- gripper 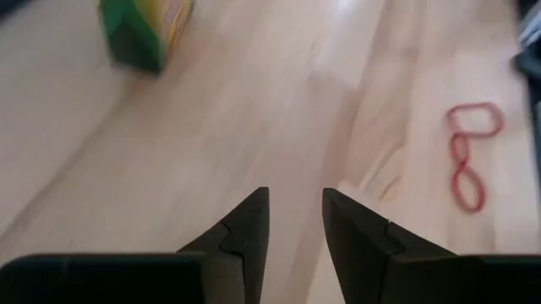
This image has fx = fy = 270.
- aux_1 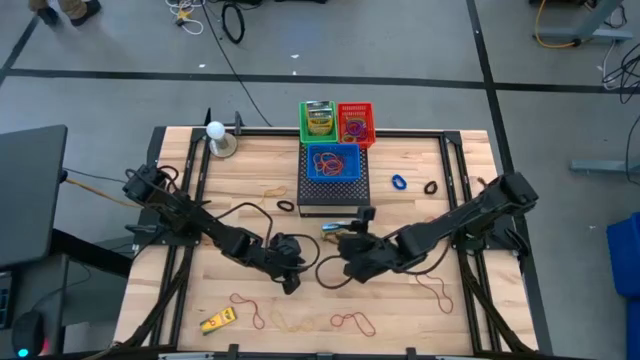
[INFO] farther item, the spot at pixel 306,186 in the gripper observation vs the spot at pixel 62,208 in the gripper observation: the spot at pixel 306,186 in the gripper observation
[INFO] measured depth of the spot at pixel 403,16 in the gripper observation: 0.28 meters
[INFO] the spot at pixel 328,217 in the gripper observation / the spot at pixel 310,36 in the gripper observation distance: 0.17 meters
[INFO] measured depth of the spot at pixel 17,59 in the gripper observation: 0.14 meters
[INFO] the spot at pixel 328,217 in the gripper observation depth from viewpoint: 0.10 meters
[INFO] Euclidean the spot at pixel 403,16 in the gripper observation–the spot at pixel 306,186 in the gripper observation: 0.23 meters
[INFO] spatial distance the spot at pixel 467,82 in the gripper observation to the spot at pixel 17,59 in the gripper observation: 0.35 meters
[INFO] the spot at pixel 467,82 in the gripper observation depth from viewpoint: 0.27 meters
